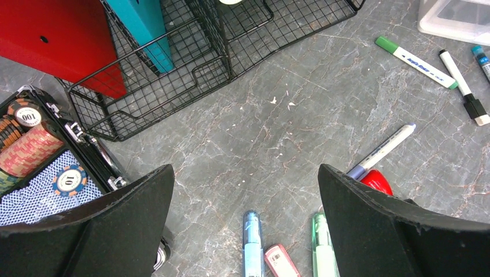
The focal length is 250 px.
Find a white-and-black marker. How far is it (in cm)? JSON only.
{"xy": [474, 107], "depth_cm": 32.7}
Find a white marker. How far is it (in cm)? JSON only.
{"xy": [405, 131], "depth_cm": 32.4}
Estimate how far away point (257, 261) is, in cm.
29.3
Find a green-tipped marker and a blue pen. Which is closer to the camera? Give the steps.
Green-tipped marker: pixel (388, 45), depth: about 35.3 cm
Blue pen: pixel (254, 245), depth: about 29.7 cm
Depths: 29.7 < 35.3
Answer: blue pen
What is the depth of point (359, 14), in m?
0.375
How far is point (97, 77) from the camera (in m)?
0.306
